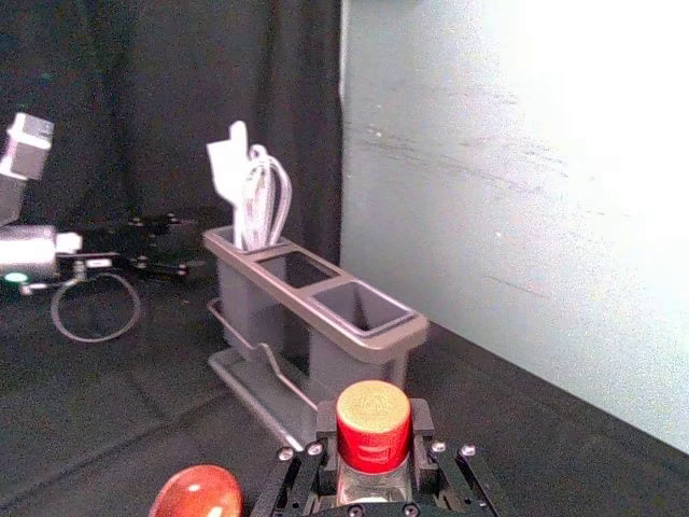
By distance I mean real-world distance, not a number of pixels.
What's the length of the vector from the point at (355,43) to the point at (310,457)? Spell it out.
Forty inches.
What's the length of the vector from the point at (138,147) to the point at (30,433)? Spell it out.
Twenty-six inches.
What's the length of the vector from the point at (559,50) to the point at (206,41)? Spell it out.
Twenty-six inches.
Find the distance between the point at (206,41) and the camera. Spell it out.
Thirty-four inches.
Check: the point at (138,147) nearer than 10 inches to camera?
No.
